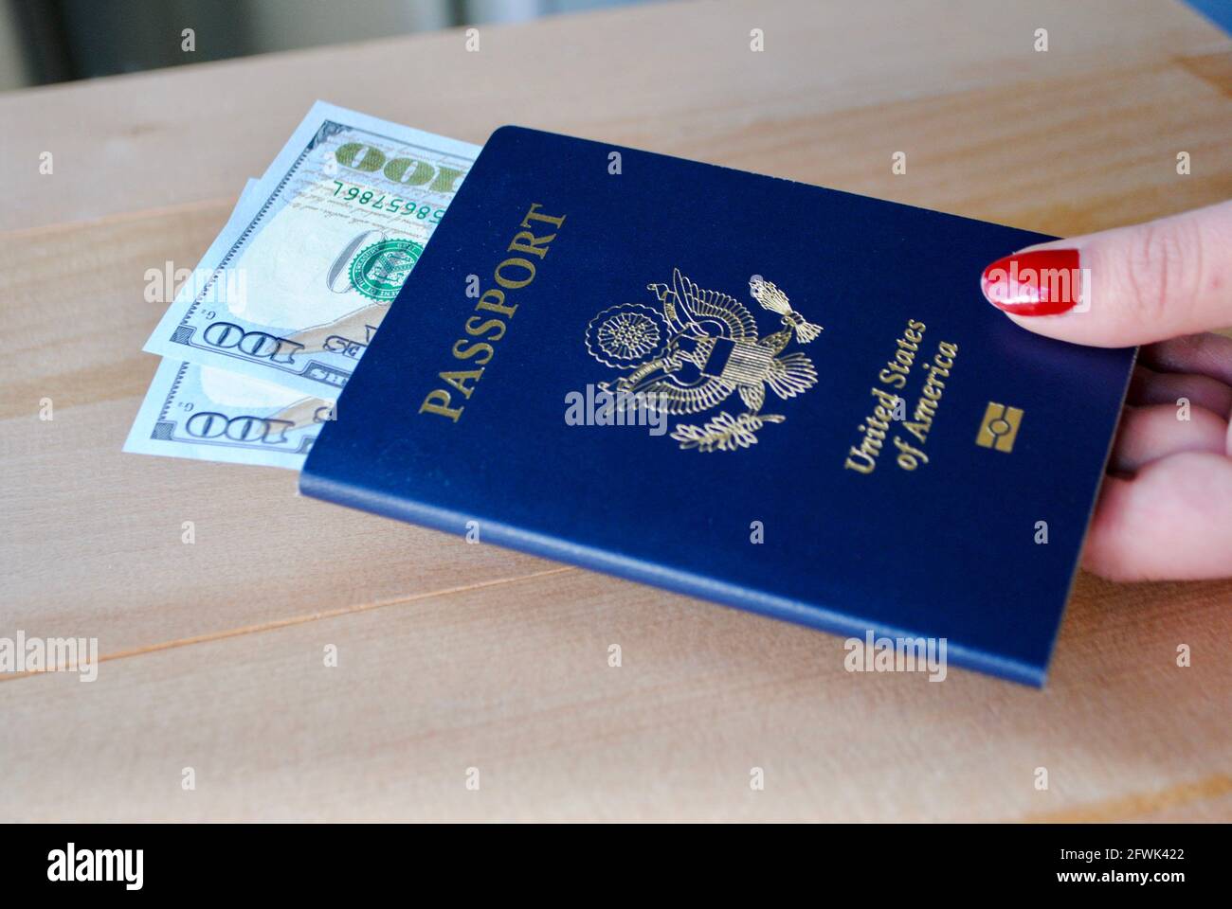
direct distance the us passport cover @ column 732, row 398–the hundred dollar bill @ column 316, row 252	4 in.
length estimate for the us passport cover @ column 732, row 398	4 in.
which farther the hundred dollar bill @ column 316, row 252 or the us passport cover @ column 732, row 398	The hundred dollar bill.
